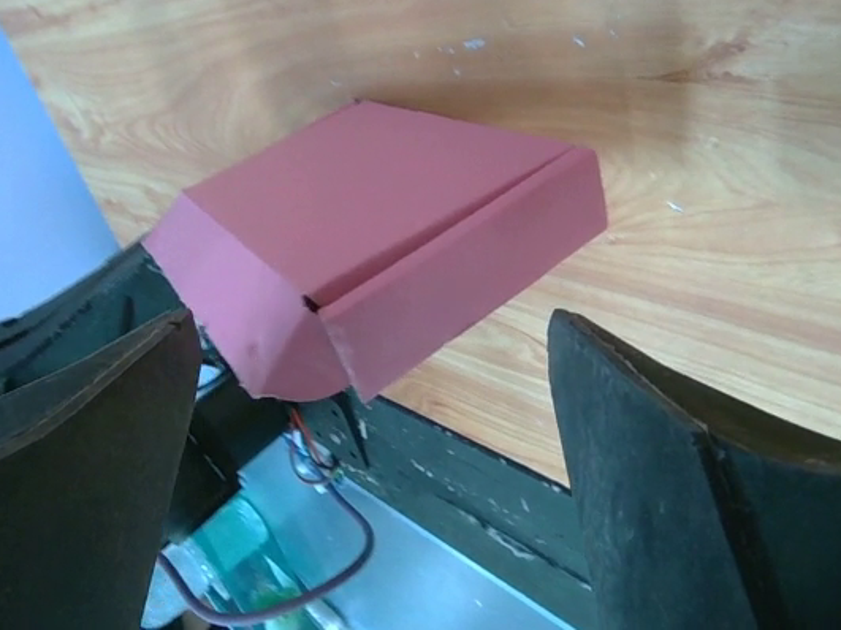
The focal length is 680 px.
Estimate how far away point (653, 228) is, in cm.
20.3
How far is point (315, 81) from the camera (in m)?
0.288
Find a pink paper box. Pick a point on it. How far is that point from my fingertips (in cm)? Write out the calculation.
Where the fingertips would meet: pixel (345, 328), depth ≈ 14.9 cm
Pink paper box: pixel (363, 238), depth ≈ 16.7 cm
Ahead = object depth − fingertip depth = 16.7 − 14.9 = 1.8 cm
Right of the fingertips ≈ 0.4 cm
Down from the fingertips ≈ -2.0 cm
Straight-line distance = √(ahead² + right² + down²) = √(1.8² + 0.4² + (-2.0)²) = 2.7 cm
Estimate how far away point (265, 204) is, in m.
0.203
